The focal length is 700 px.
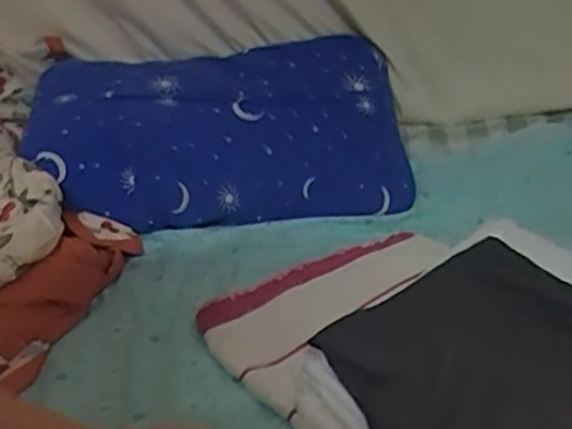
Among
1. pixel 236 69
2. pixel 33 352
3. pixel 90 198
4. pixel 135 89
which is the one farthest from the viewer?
pixel 236 69

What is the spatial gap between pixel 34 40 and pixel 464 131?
2.691 ft

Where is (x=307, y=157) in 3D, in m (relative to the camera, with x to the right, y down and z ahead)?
(0.034, -0.089, 1.093)

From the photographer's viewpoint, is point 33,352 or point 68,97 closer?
point 33,352

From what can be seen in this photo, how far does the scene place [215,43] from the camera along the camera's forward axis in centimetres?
133.8

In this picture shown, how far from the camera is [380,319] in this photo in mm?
773

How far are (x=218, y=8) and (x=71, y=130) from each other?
410 millimetres

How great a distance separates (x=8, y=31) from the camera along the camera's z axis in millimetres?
1276

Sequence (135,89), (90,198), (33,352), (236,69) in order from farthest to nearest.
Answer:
1. (236,69)
2. (135,89)
3. (90,198)
4. (33,352)

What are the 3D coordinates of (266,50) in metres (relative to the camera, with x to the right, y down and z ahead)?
(-0.037, -0.311, 1.331)

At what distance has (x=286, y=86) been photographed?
1.21 metres

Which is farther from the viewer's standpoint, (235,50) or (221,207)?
(235,50)

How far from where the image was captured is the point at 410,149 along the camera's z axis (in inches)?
48.47

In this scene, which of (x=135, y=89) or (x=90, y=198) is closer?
(x=90, y=198)

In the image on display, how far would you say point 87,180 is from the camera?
104.2 cm

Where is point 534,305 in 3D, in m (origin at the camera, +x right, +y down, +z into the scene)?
(0.283, 0.104, 0.794)

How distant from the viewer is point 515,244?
85.2 centimetres

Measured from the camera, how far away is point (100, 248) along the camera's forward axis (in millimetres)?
973

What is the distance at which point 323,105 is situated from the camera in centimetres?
116.7

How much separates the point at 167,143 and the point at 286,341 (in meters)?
0.44

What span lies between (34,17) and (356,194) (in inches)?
27.08

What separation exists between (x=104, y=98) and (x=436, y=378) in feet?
2.28

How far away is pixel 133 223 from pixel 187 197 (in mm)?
90
